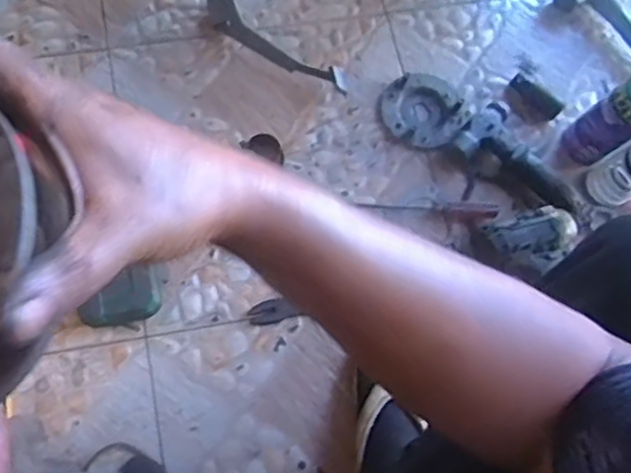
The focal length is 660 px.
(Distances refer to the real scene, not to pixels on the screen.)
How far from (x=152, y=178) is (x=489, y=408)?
204mm

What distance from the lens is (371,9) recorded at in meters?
0.980

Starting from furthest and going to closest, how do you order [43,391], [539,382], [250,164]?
[43,391], [539,382], [250,164]

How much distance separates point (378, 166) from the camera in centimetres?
91.2

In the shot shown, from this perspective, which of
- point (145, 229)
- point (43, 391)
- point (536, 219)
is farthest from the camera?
point (536, 219)

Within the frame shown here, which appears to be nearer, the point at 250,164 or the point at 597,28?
the point at 250,164

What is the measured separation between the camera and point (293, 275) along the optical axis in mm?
321

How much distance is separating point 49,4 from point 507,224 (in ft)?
2.262

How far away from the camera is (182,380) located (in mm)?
798

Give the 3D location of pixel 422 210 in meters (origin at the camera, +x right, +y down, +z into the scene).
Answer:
(0.135, -0.036, 0.886)

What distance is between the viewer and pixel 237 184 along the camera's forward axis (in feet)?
0.935

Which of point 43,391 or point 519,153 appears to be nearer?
point 43,391

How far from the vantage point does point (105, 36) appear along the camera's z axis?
35.24 inches

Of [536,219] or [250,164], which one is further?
[536,219]

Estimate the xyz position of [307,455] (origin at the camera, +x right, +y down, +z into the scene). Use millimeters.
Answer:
(-13, 253, 794)

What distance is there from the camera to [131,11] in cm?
91.6

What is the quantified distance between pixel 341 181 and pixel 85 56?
39.3 cm

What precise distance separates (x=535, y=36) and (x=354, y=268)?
818 mm

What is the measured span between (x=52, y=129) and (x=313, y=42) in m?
0.748

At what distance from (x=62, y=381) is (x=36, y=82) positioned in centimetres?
59.1

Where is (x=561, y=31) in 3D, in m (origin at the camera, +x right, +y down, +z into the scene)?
(0.358, -0.307, 1.016)

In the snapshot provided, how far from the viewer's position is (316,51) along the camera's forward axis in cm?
94.6

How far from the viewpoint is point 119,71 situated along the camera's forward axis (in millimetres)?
877
